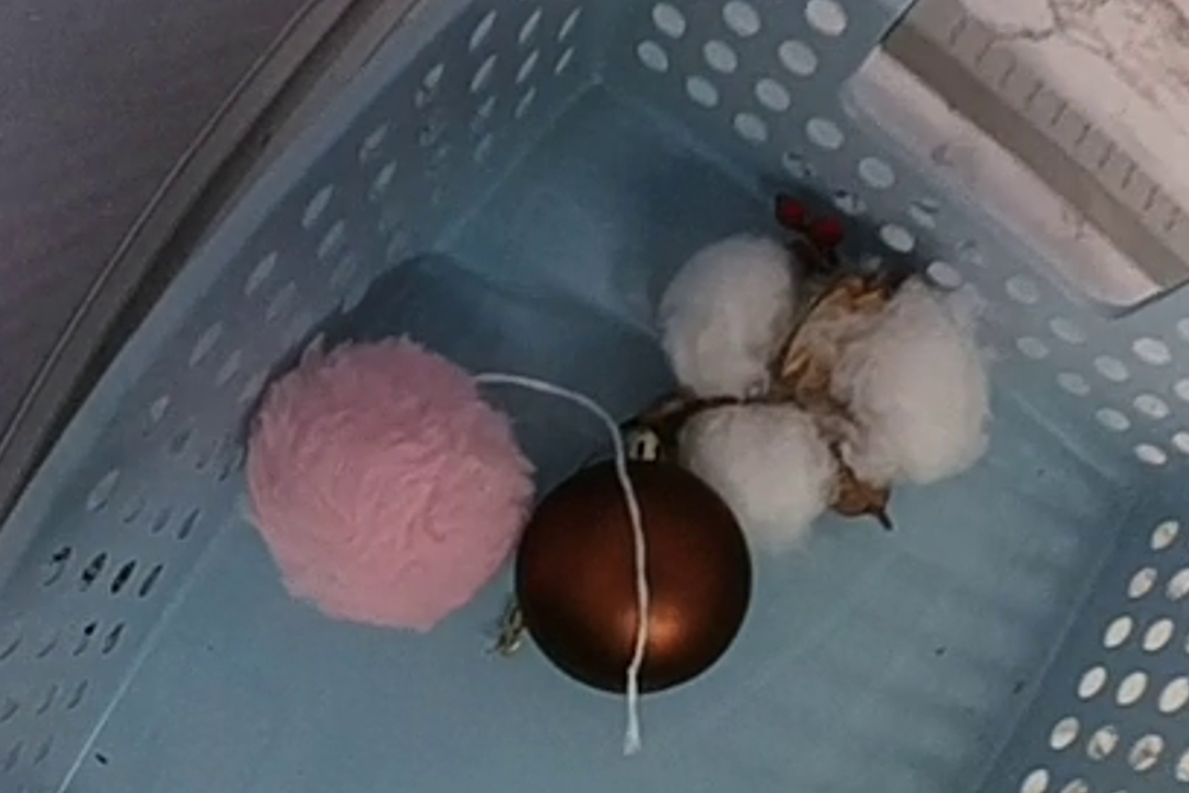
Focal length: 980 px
To shrink the gap between the pink pom-pom @ (389, 479) and the brown bauble @ (578, 590), which way in the picture should the pink pom-pom @ (389, 479) be slid, left or right?

right

If I poke the right side of the pink pom-pom @ (389, 479), as seen in the image, does it move closer to the brown bauble @ (578, 590)?

no

If the arm reached for the image centre instead of the blue basket @ (977, 730), which way would it need to shift to reach the blue basket @ (977, 730), right or left?

right

